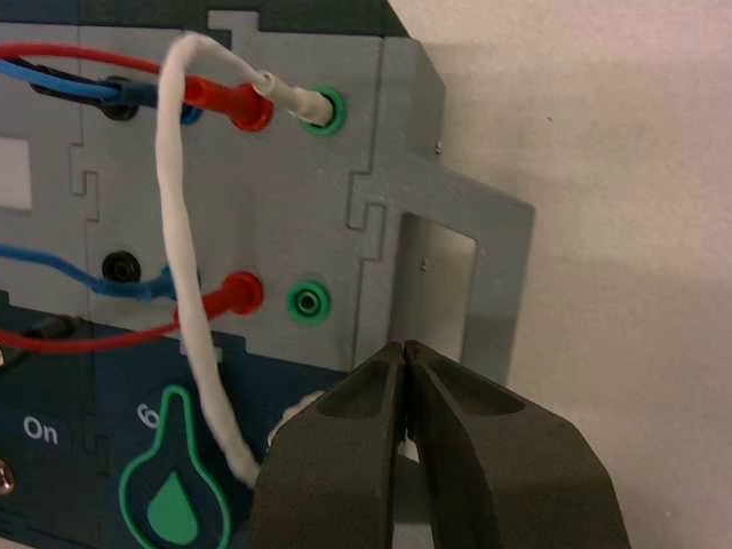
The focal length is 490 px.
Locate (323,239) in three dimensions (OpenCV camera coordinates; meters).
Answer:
(-0.013, -0.011, 0.147)

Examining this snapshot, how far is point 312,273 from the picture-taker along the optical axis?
5.92 inches

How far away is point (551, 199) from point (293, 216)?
119 mm

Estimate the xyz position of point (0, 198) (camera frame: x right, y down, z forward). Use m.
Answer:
(-0.133, -0.028, 0.177)

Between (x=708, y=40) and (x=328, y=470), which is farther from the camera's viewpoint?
(x=708, y=40)

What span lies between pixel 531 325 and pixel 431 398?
0.130m

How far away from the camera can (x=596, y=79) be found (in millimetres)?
196

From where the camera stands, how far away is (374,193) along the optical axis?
14.1 cm

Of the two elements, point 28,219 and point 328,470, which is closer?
point 328,470

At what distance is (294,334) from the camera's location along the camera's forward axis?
15.6cm

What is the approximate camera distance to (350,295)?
148mm

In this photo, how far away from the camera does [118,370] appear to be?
177mm

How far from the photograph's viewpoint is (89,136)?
0.162 meters

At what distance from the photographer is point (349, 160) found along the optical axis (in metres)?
0.141

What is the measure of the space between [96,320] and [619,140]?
0.704 ft

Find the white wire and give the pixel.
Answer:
[175,217]

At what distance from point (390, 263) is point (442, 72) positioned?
11.0 cm

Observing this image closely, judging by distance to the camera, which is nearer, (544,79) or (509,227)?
(509,227)
